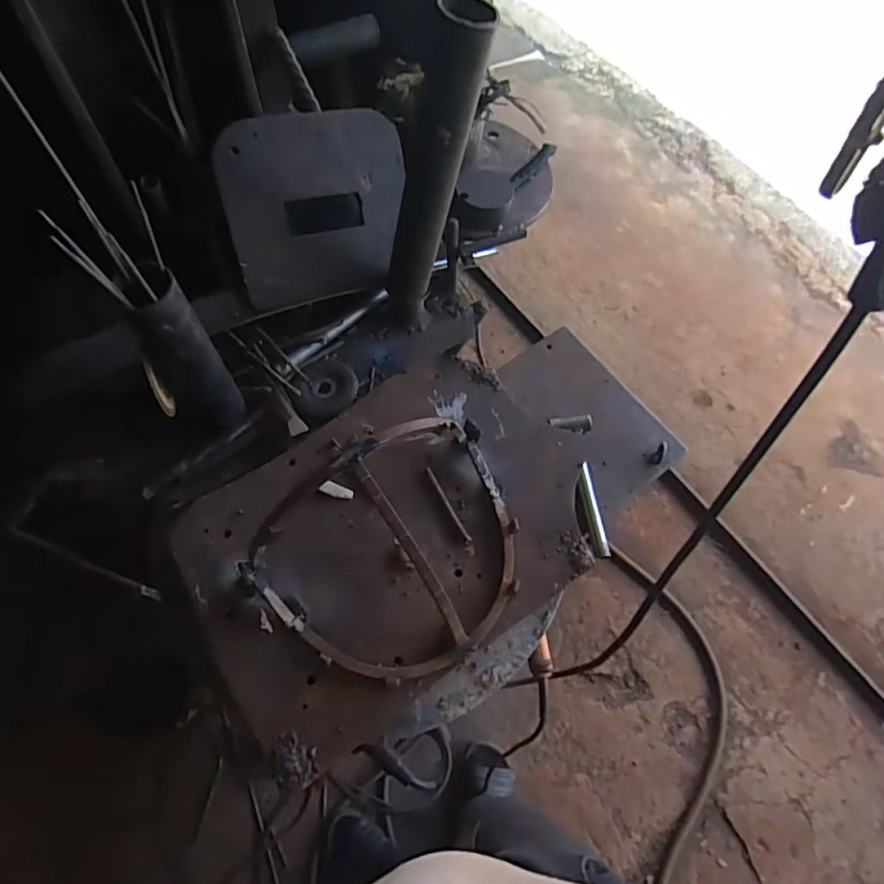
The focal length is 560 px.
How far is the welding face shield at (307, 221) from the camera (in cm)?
63.4
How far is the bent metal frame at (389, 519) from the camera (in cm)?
49.0
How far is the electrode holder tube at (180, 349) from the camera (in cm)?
53.0
